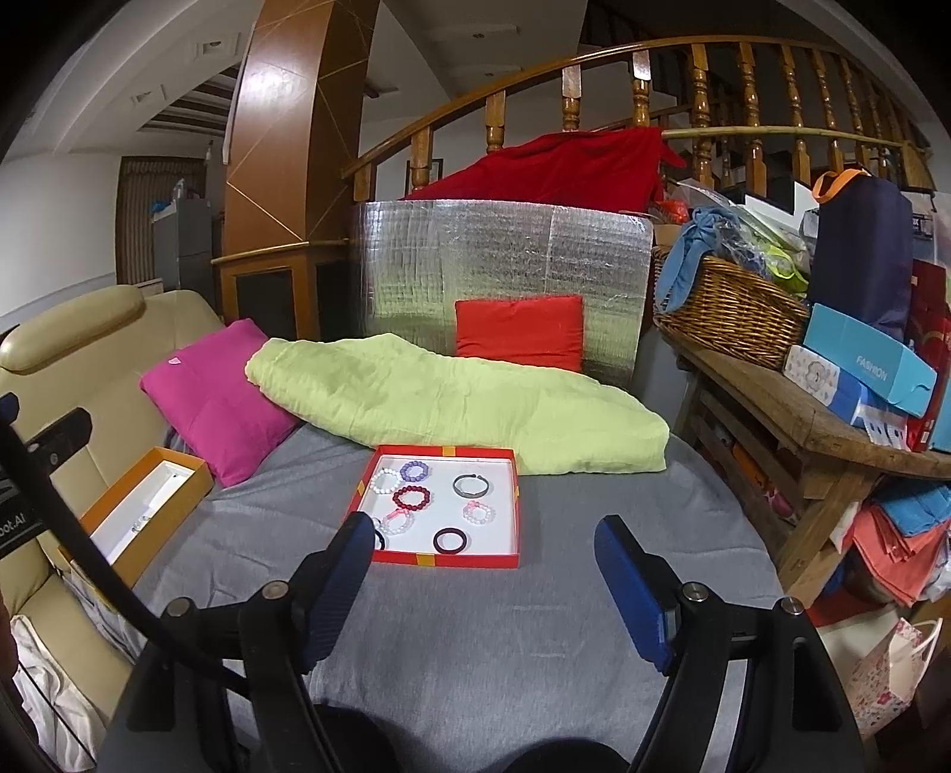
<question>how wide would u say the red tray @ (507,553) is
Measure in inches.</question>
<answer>About 11 in.</answer>
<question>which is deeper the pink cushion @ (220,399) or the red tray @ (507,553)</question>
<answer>The pink cushion.</answer>
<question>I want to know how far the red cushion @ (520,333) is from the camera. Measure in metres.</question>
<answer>About 1.11 m.</answer>
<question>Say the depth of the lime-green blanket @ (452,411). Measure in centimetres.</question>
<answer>About 72 cm.</answer>
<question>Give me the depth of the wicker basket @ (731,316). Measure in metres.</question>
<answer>About 0.66 m.</answer>
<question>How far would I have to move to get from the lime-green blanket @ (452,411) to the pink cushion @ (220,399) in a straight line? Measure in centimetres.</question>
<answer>About 51 cm.</answer>
